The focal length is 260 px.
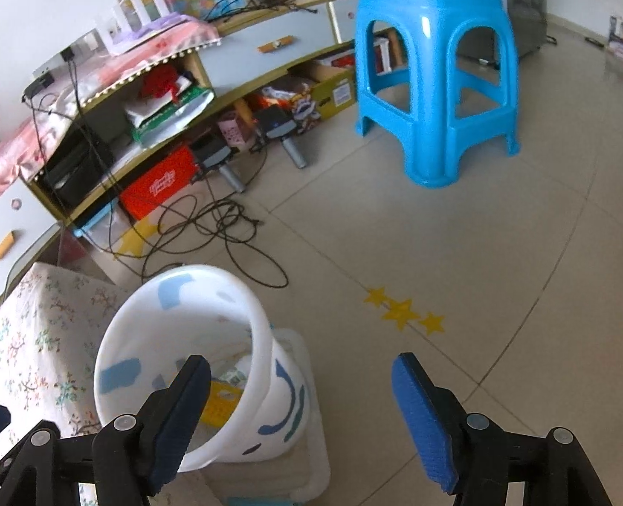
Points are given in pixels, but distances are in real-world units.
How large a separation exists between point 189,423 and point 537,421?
51.8cm

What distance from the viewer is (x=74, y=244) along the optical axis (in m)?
0.464

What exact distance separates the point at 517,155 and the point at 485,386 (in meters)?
0.634

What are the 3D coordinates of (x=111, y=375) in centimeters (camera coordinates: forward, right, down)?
(23.0, -19.8, 11.9)

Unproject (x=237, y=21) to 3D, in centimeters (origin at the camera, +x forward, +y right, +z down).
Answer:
(58.9, -18.3, -60.4)

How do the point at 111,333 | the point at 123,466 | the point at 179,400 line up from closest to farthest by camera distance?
the point at 123,466 → the point at 179,400 → the point at 111,333

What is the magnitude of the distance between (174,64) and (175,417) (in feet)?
2.888

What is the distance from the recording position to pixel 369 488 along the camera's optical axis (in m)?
0.339

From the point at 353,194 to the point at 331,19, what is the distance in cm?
59.3

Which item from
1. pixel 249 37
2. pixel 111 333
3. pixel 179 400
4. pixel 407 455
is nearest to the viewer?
pixel 179 400

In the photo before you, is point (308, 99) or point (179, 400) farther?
point (308, 99)

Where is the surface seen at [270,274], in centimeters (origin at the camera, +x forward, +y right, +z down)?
(59.8, -8.1, 4.4)

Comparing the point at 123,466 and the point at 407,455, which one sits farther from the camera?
the point at 407,455

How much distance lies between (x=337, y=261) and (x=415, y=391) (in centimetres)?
50.1

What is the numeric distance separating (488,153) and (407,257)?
43.0 cm

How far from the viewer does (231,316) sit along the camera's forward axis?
32.0 centimetres

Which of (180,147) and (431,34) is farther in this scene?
(180,147)

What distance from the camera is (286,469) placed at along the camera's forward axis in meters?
0.281

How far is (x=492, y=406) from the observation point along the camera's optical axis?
0.363 meters

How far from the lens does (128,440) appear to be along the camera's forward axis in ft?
0.196

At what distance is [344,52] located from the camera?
32.71 inches

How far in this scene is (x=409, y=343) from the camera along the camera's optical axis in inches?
18.25

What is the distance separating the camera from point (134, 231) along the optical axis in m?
0.763
